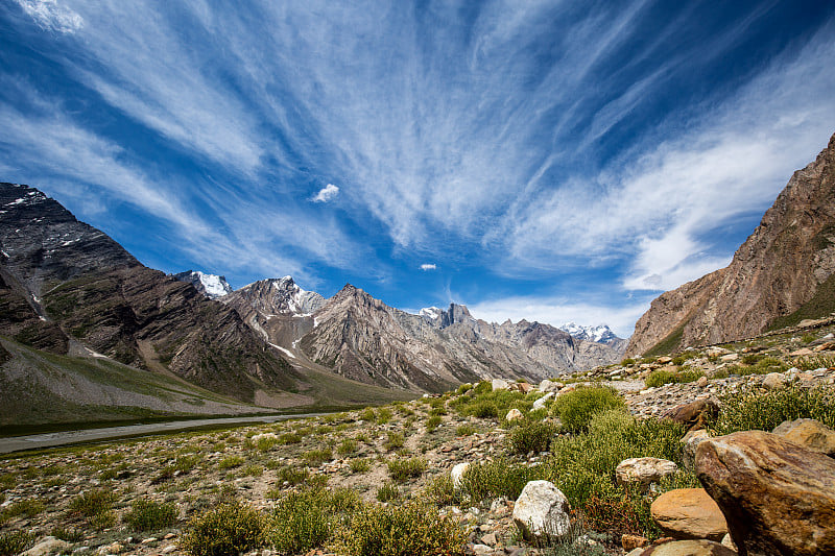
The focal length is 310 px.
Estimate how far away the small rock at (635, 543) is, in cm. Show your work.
Edge pixels: (621, 542), (648, 542)
True size: about 35.4 cm
Size in pixels = 648 - 621 = 27 px
Distance = focal length * true size / size in pixels = 310 * 35.4 / 27 = 406.4 cm
